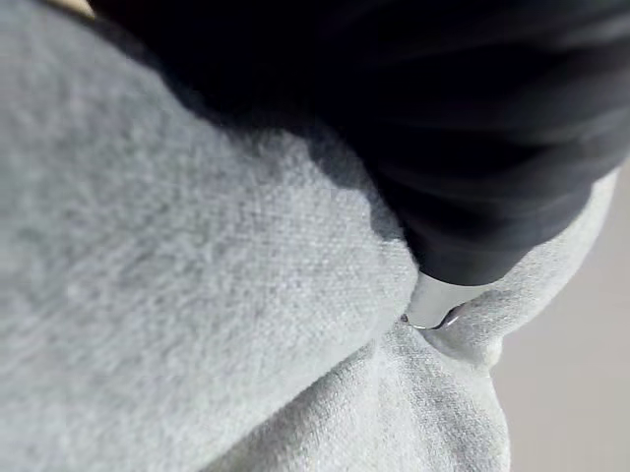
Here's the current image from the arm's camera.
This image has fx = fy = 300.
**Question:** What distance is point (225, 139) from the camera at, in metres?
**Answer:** It's about 0.048 m away.

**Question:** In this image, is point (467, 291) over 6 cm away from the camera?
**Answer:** Yes

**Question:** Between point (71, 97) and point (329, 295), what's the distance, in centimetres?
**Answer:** It comes to 5.1 cm.

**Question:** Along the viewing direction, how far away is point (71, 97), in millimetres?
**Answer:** 35 mm or so.

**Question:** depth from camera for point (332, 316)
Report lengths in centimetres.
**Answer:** Maybe 6.7 cm.

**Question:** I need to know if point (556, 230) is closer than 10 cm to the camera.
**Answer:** Yes

